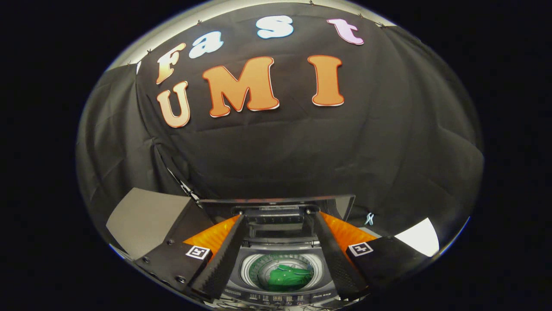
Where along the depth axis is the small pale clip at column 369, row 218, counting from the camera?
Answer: 95 centimetres.
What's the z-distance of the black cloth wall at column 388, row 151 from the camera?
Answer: 67 centimetres.
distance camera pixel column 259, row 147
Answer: 72 centimetres.
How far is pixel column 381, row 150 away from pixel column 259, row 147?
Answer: 72 centimetres.
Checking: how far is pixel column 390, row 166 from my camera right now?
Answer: 71 centimetres.
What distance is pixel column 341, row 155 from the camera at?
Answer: 72 centimetres.
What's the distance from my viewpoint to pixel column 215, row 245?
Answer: 8 centimetres.
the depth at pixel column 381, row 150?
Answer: 67 centimetres.
